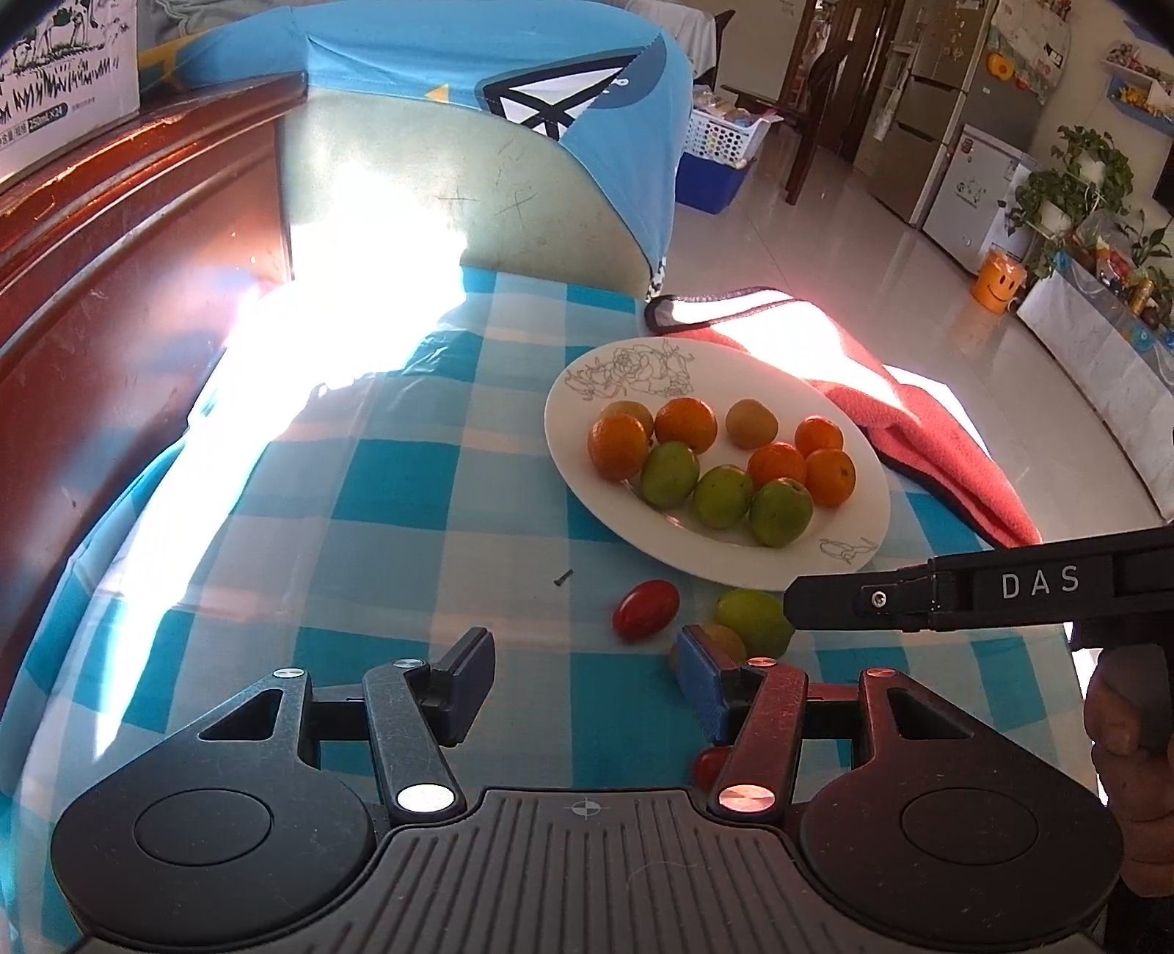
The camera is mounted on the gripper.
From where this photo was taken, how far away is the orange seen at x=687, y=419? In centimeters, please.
Looks like 28.3 cm.
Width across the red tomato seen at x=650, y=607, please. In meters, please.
0.020 m
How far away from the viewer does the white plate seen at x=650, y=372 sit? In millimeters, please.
Approximately 348 mm.
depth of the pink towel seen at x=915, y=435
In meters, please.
Roughly 0.320 m from the viewpoint.
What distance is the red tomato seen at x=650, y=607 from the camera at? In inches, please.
About 8.6 in from the camera.
